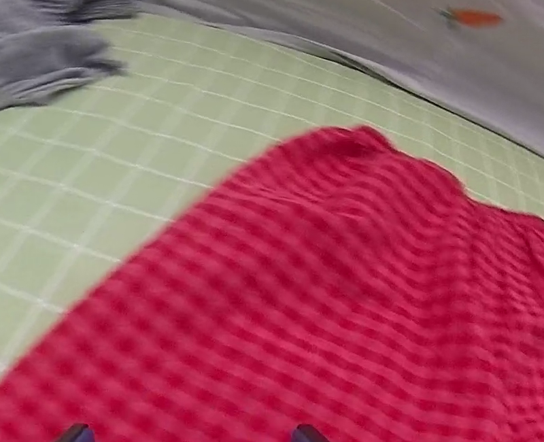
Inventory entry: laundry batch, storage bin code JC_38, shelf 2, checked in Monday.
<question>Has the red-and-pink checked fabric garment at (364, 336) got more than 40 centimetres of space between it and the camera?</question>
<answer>No</answer>
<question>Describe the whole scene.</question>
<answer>A red checked piece of fabric with a gathered edge lies spread over a light green surface with white grid lines. A crumpled grey cloth is at the upper left, and a pale grey fabric with an orange carrot-like shape is at the upper right. The tips of what look like dark gripper fingers show at the bottom edge.</answer>
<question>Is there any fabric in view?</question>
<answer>Yes, fabric fills most of the view.</answer>
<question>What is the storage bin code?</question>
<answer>JC_38</answer>
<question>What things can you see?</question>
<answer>I can see a red checked cloth item, a green sheet with white grid lines, a grey cloth, and a pale grey fabric with an orange carrot-like motif.</answer>
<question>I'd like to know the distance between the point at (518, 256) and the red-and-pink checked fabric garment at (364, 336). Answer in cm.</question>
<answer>About 19.3 centimetres</answer>
